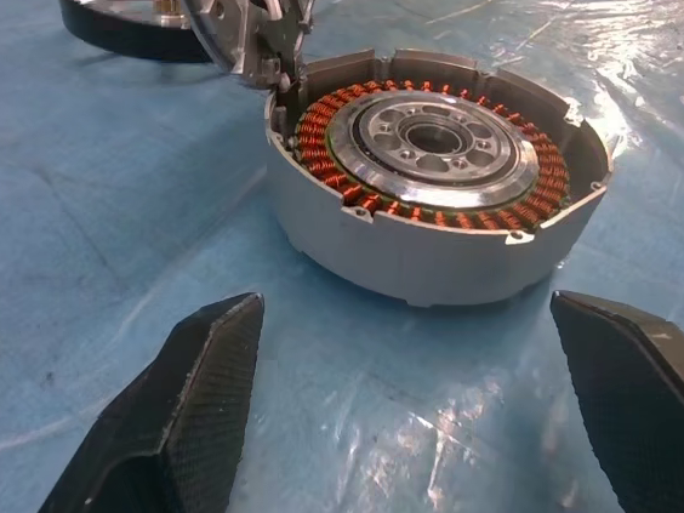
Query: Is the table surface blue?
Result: Yes, it is blue.
Query: I want to know how far the spot at pixel (522, 127) is from the camera. Answer in inches. Round it.
Result: 6 inches
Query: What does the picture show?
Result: An open round grey motor housing with copper windings and a metal ring inside sits on a worn blue surface, with two black gripper fingers in front and part of another round object behind.
Query: how far is it the spot at pixel (434, 177) to the spot at pixel (182, 252)
Answer in inches. Round it.
Result: 3 inches
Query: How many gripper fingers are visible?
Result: Two
Query: Is the distance from the camera to the spot at pixel (228, 206) smaller than the distance from the camera to the spot at pixel (491, 426)? Write 1 for yes and 0 for no.
Result: 0
